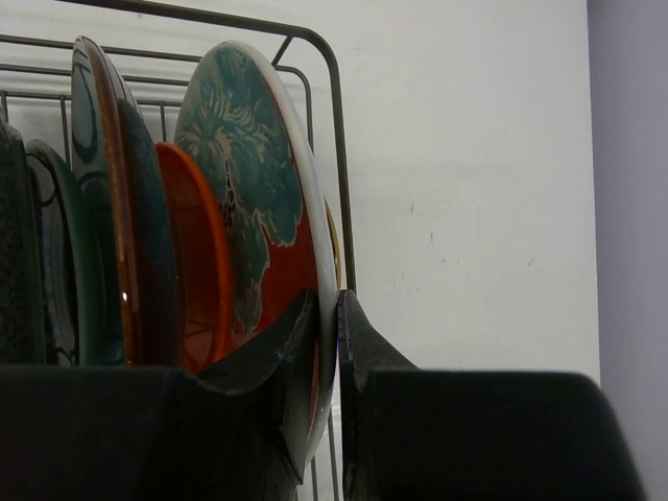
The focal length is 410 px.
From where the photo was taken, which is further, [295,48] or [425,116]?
[425,116]

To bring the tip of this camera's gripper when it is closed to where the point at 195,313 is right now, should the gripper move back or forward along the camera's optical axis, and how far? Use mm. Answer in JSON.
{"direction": "forward", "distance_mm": 45}

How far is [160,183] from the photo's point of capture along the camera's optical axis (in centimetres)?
13.2

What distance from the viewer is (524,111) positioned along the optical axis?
0.478 m

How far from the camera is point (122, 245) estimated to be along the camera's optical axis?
0.112 metres

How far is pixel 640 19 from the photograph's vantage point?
0.512m

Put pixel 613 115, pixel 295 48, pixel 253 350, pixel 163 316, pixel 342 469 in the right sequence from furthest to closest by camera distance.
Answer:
1. pixel 613 115
2. pixel 295 48
3. pixel 163 316
4. pixel 253 350
5. pixel 342 469

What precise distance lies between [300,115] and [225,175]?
18.8 centimetres

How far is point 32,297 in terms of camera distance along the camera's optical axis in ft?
0.411

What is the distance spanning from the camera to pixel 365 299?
387 mm

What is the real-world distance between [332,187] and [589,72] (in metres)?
0.406

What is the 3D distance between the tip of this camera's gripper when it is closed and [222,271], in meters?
0.062

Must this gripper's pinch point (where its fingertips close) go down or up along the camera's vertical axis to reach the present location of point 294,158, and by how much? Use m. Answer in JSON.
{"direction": "up", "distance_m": 0.051}

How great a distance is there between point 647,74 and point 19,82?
649 mm

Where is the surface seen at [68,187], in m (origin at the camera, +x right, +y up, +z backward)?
(-0.124, 0.027, -0.183)

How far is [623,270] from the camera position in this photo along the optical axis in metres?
0.546

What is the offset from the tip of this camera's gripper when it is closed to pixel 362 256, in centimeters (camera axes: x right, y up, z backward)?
(2.4, 1.1, -23.6)

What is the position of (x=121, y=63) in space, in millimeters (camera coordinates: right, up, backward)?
(-162, 135, -296)

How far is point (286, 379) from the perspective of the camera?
70 mm

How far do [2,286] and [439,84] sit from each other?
408 mm

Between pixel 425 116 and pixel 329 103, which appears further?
pixel 425 116

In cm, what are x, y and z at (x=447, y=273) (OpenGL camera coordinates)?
(10.9, -2.8, -42.9)

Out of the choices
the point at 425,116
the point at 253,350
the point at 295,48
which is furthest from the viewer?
the point at 425,116

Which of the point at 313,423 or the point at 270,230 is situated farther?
the point at 270,230

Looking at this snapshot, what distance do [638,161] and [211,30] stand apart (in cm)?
52.7

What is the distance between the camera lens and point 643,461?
540 mm

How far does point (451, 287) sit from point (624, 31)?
42.1cm
